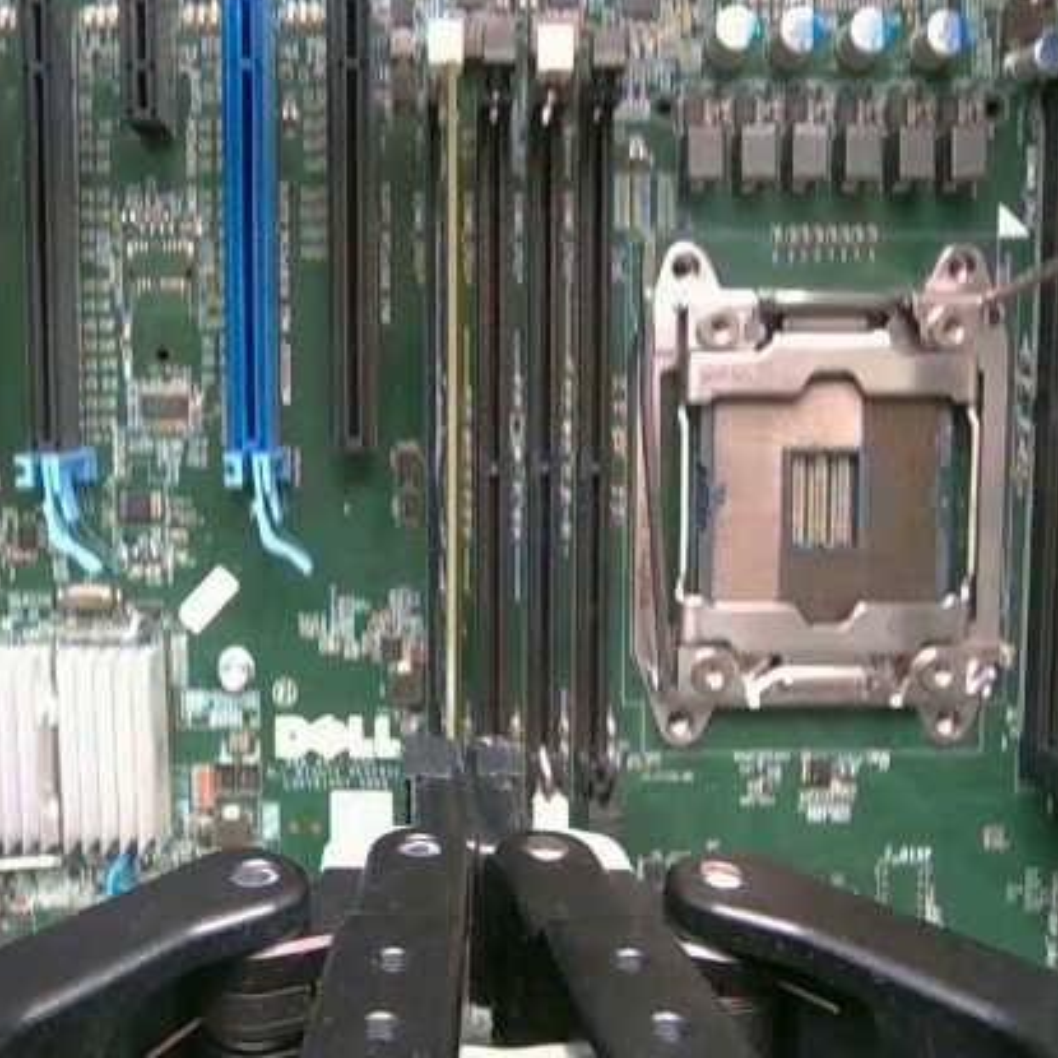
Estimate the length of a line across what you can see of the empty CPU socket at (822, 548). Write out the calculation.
Real size ≈ 8.5 cm
Opposite edges: (822, 291), (822, 704)
Apparent size = 704 − 291 = 413 px
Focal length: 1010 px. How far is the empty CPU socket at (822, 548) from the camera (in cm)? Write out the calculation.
Depth = focal length × real size ÷ apparent size = 1010 × 8.5 ÷ 413 = 20.8 cm
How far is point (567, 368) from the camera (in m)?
0.207
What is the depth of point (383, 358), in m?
0.208
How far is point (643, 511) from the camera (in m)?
0.208
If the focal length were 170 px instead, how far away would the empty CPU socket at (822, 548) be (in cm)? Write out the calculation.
Depth = focal length × real size ÷ apparent size = 170 × 8.5 ÷ 413 = 3.5 cm
